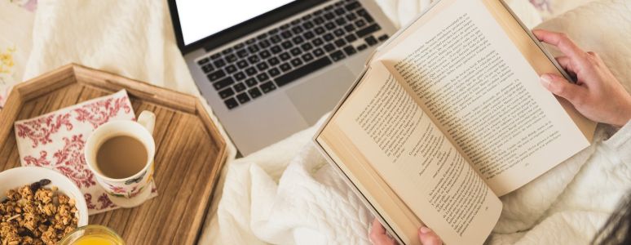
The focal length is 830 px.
Query: Estimate the physical length of the laptop trackpad from the picture. [m] Just the number.
Result: 0.10
Query: How wide is the coffee mug seen at <133, 182>, for grasping purposes, in m? Just the number.
Result: 0.08
Query: Which is closer: the coffee mug seen at <133, 182>, the laptop trackpad?
Result: coffee mug
Query: The keyboard key seen at <302, 71> is how far from the camera, in m? Just the number.
Result: 1.27
Query: I need the length of the keyboard key seen at <302, 71>. [m] Just the number.
Result: 0.09
